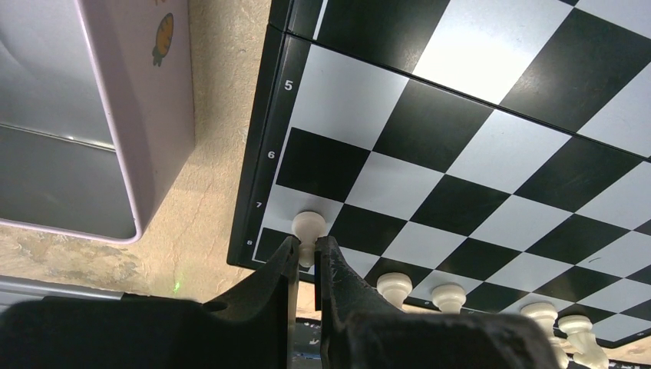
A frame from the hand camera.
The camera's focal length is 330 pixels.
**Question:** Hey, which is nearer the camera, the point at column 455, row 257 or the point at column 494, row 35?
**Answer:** The point at column 494, row 35.

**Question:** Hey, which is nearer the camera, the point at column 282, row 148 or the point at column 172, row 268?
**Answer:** The point at column 282, row 148.

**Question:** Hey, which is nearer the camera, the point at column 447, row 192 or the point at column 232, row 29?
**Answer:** The point at column 232, row 29.

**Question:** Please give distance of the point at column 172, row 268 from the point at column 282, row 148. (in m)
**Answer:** 0.157 m.

